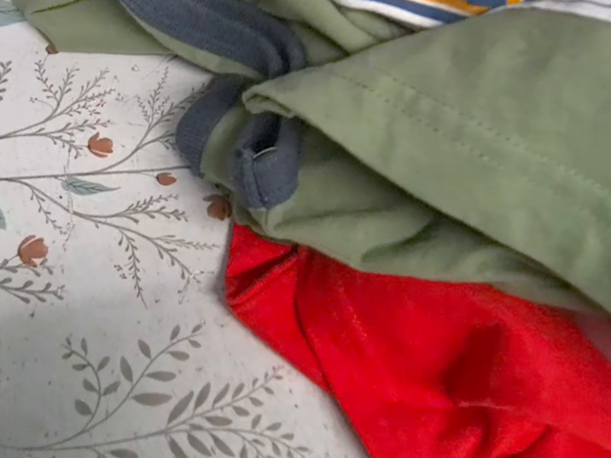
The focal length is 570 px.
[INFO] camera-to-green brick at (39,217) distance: green brick not found
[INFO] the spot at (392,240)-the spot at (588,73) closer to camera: the spot at (588,73)
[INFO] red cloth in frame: yep
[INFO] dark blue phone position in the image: not in the image
